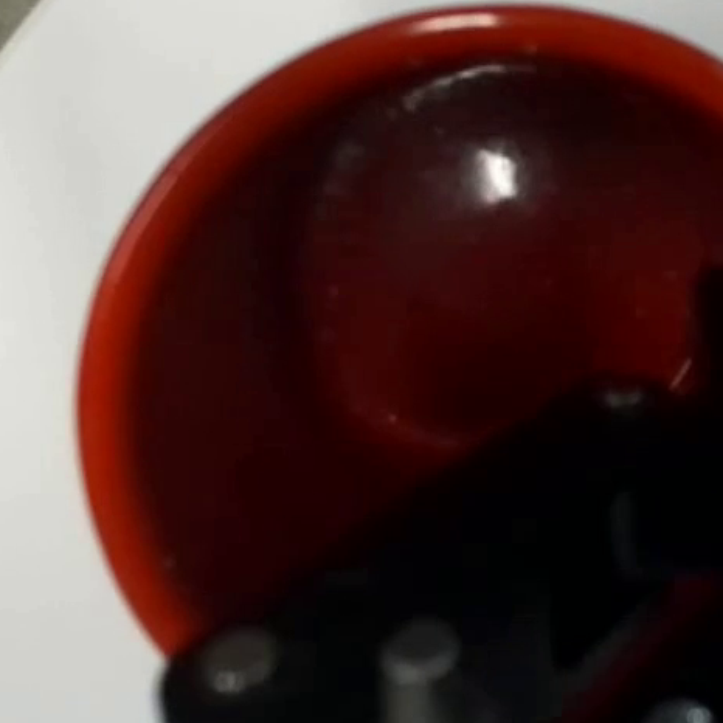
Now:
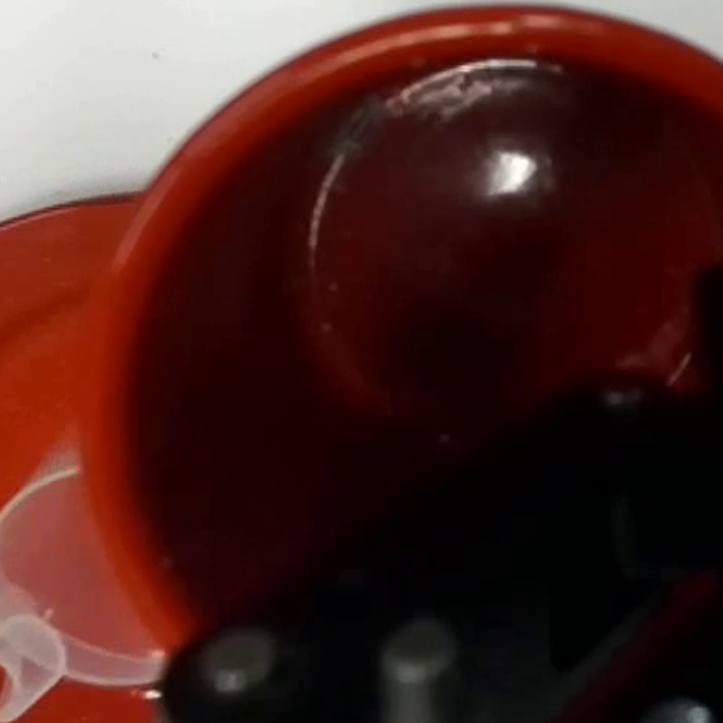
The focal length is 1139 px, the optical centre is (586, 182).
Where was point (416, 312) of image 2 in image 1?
moved
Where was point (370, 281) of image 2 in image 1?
moved
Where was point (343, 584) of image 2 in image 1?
on the gripper
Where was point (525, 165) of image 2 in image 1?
moved
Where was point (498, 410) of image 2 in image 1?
moved
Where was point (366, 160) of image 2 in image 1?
moved
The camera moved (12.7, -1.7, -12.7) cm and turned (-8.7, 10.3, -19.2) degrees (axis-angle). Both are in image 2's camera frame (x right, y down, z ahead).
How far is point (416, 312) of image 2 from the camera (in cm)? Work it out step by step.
Match in image 1: it moved, so can't triangulate
Depth by eye: about 19.0 cm
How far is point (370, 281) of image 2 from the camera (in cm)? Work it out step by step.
Match in image 1: it moved, so can't triangulate
Depth by eye: about 18.7 cm
